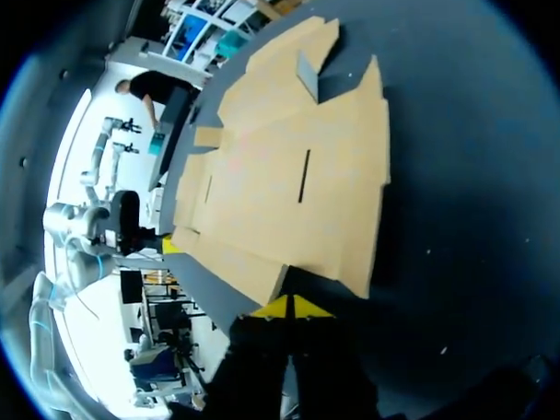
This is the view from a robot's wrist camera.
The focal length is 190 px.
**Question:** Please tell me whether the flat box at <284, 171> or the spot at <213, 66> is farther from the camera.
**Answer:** the spot at <213, 66>

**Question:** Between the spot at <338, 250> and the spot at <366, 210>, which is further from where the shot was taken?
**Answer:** the spot at <338, 250>

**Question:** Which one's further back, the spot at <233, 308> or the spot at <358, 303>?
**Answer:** the spot at <233, 308>

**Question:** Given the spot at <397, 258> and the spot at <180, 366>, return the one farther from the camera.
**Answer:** the spot at <180, 366>

